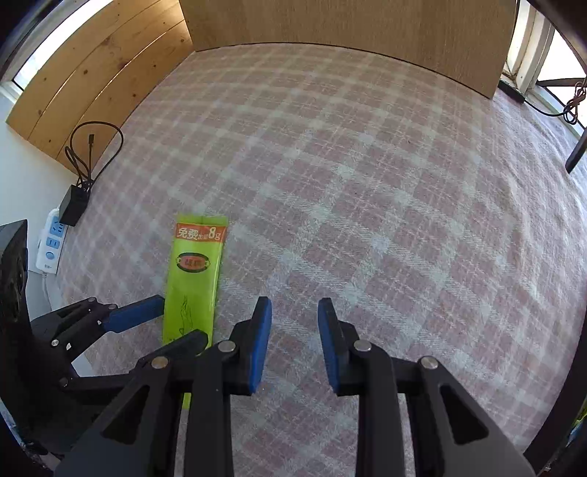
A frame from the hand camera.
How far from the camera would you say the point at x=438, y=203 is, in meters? 0.141
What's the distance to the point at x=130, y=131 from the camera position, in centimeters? 28.6
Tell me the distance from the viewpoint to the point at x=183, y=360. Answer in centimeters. 7.1
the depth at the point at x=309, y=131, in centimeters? 18.2
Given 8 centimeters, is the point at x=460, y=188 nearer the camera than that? No
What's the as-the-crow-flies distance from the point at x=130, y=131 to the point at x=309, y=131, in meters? 0.341
